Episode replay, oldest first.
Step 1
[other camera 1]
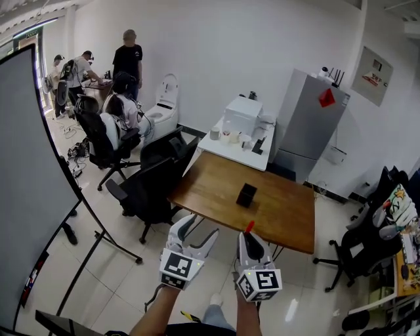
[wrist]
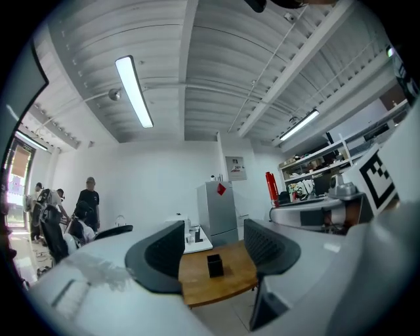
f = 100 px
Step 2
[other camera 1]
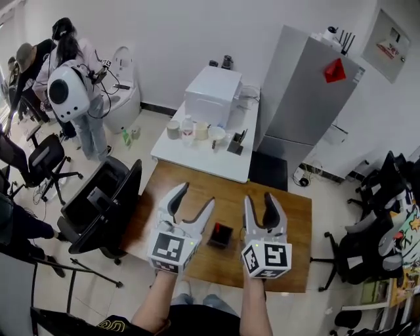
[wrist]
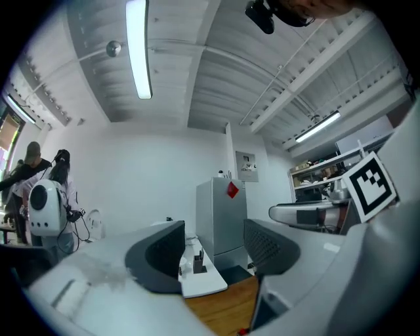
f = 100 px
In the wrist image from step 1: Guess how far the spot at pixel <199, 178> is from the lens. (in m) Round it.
2.1 meters

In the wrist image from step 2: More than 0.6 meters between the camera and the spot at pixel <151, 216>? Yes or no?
yes

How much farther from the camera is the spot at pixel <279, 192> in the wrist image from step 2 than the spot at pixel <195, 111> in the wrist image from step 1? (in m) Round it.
0.3 meters

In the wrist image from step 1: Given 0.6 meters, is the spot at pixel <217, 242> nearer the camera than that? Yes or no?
no

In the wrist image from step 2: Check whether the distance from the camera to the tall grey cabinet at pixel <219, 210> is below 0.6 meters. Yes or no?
no

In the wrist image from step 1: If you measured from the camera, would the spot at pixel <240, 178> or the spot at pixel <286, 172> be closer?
the spot at pixel <240, 178>

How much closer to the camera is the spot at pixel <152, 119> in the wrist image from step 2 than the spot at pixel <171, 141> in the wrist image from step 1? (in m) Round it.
0.5 meters

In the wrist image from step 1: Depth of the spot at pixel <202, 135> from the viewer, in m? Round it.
2.5 meters

